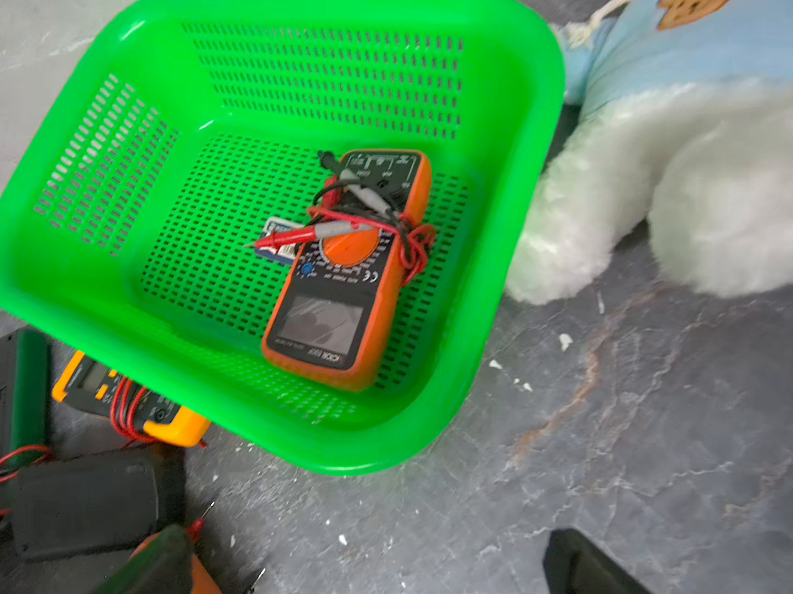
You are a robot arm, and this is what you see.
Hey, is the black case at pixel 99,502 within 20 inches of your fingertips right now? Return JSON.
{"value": true}
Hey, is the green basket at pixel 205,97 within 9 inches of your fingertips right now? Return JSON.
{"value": false}
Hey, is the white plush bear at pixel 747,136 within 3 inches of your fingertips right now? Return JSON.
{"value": false}
